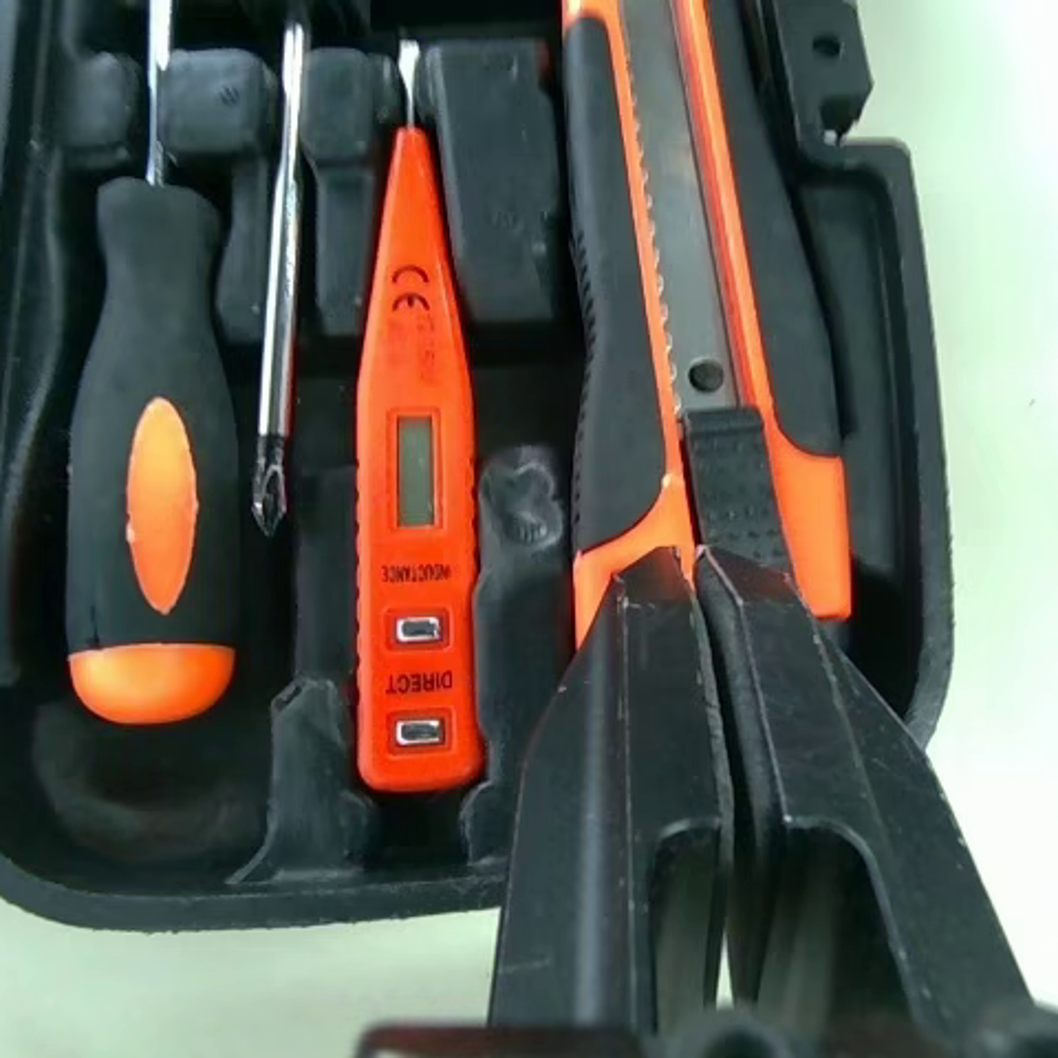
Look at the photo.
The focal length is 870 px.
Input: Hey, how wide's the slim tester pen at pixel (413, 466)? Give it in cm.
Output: 1.7 centimetres.
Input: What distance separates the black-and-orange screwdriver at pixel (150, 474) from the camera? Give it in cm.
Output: 12.2 centimetres.
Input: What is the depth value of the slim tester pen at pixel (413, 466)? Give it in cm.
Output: 12.8 centimetres.
